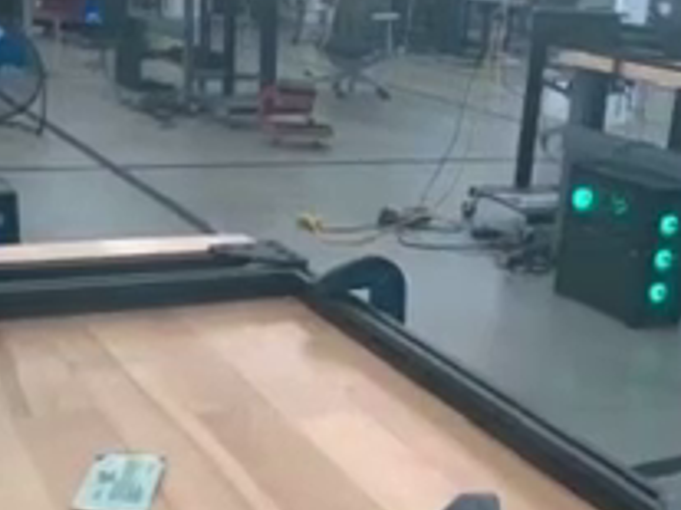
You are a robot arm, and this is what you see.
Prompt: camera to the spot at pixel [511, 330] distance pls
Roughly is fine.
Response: The spot at pixel [511, 330] appears at a camera distance of 3.3 meters.

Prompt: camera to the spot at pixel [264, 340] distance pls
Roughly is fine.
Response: The spot at pixel [264, 340] appears at a camera distance of 0.7 meters.

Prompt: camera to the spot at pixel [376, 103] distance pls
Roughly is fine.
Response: The spot at pixel [376, 103] appears at a camera distance of 4.9 meters.

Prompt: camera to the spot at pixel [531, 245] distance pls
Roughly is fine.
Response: The spot at pixel [531, 245] appears at a camera distance of 3.9 meters.

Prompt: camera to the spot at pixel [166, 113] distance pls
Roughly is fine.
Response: The spot at pixel [166, 113] appears at a camera distance of 4.8 meters.

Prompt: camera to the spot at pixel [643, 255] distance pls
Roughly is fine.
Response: The spot at pixel [643, 255] appears at a camera distance of 3.3 meters.

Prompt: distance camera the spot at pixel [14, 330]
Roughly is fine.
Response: The spot at pixel [14, 330] is at a depth of 0.7 meters.

